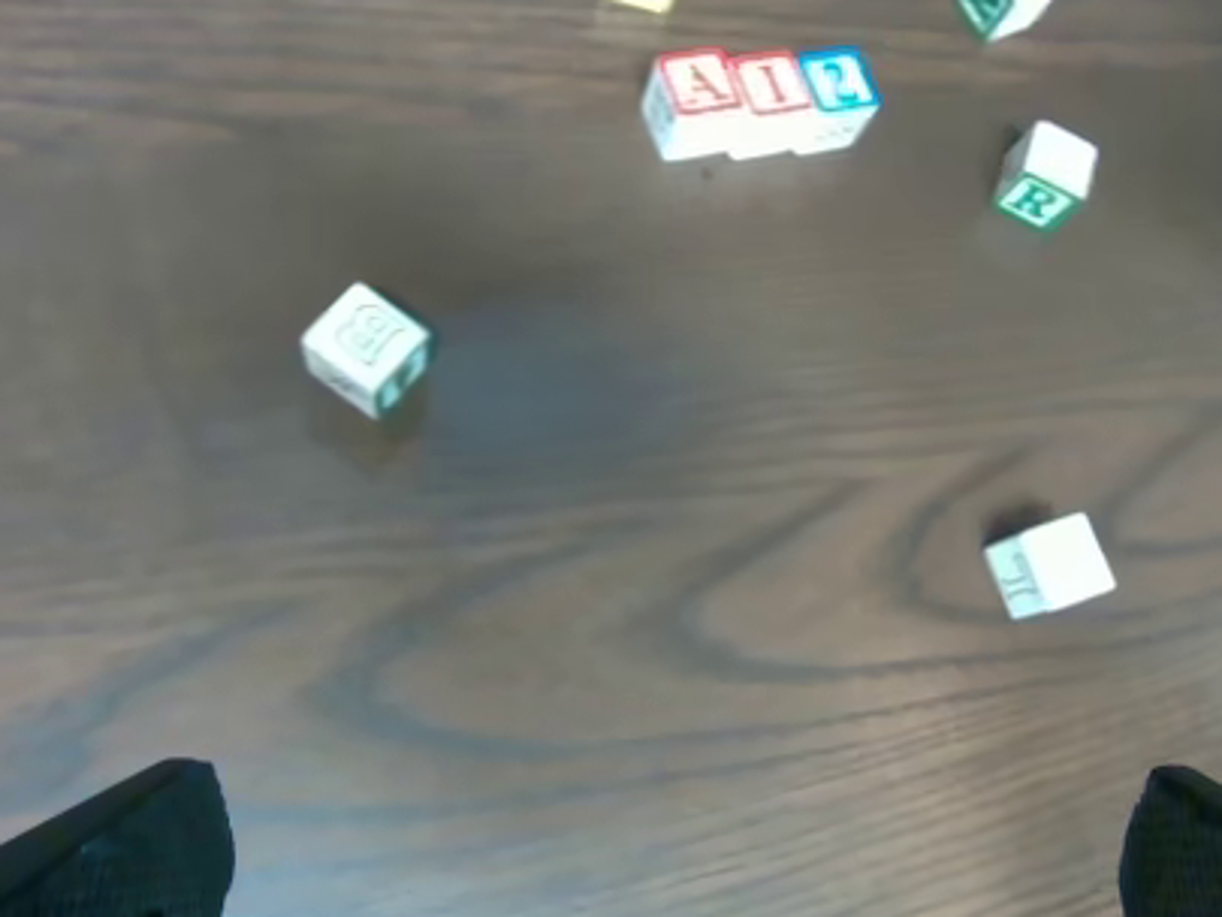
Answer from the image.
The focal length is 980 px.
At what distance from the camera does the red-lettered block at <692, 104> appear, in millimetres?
Estimated at 389 mm.
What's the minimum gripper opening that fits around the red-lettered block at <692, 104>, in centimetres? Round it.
Something like 4 cm.
